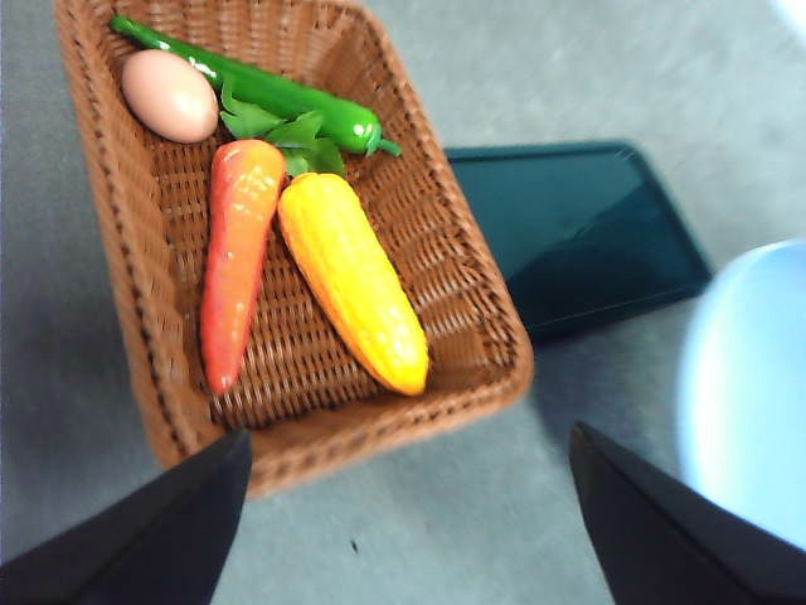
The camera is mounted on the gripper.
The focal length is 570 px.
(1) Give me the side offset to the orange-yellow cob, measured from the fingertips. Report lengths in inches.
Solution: Close to 1.3 in to the left.
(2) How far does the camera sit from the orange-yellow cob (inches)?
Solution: 12.1 in from the camera.
